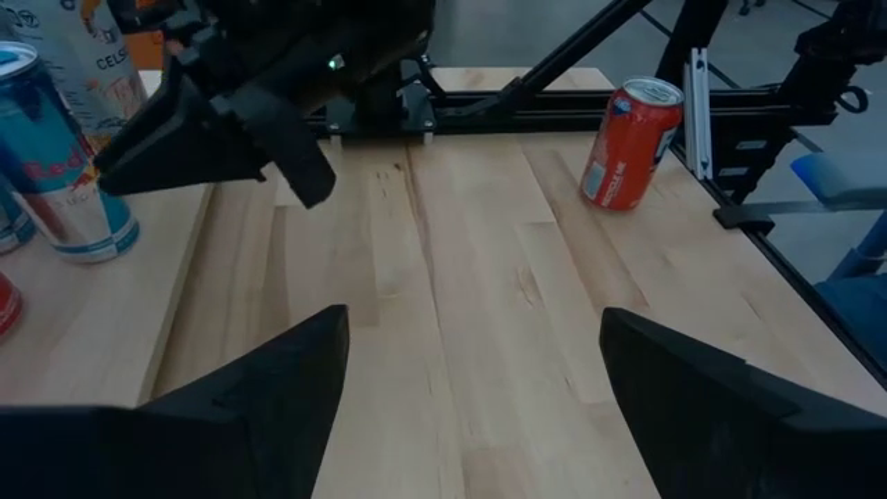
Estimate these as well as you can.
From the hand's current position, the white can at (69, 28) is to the left.
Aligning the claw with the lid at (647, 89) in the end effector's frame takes 17.0cm to the right and 5.8cm up.
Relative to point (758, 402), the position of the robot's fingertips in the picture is higher.
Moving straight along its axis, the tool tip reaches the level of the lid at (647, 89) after 33.3cm.
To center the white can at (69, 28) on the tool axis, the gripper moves 26.5cm to the left and 9.6cm up.
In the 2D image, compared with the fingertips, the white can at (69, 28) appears higher.
